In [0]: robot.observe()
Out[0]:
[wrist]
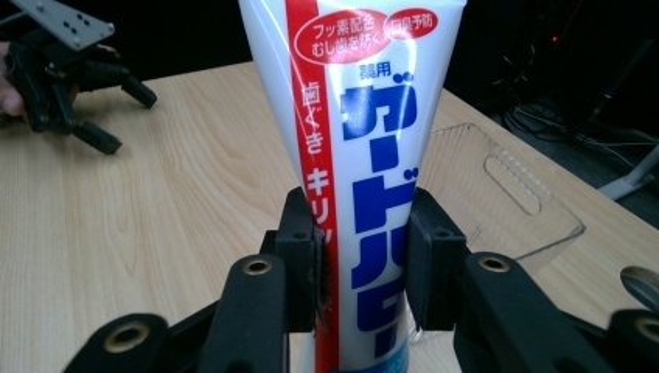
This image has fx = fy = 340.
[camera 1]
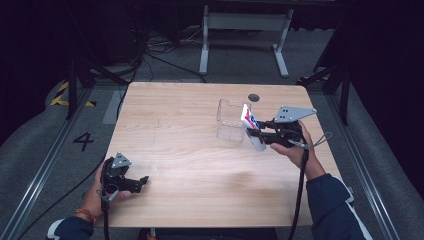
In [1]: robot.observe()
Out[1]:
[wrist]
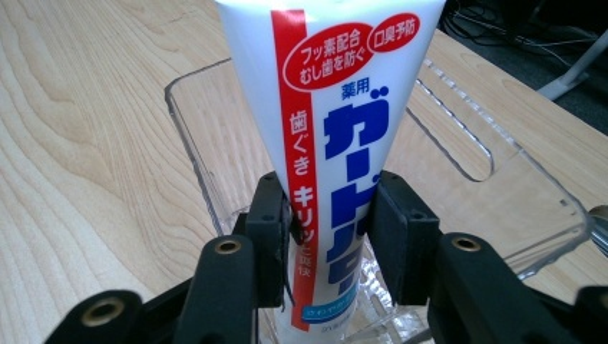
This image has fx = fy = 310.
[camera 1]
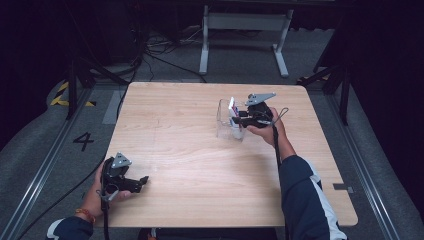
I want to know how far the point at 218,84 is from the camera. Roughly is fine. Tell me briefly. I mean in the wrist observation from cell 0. I'd estimate 498 mm.
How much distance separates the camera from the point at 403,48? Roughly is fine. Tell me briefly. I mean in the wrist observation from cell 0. Around 72 mm.
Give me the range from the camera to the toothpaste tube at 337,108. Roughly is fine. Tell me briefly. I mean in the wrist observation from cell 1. I'd estimate 64 mm.
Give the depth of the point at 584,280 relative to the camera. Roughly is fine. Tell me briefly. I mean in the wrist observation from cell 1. About 189 mm.
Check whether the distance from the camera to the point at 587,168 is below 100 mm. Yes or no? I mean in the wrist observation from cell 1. no
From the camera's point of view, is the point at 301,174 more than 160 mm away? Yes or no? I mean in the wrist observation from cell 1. no
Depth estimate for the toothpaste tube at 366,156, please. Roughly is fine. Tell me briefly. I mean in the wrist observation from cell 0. Roughly 77 mm from the viewpoint.
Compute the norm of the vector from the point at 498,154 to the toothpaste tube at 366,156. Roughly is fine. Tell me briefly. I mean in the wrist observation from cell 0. My estimate is 204 mm.
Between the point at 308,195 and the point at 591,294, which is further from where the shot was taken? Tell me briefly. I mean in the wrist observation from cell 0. The point at 591,294 sits farther back.
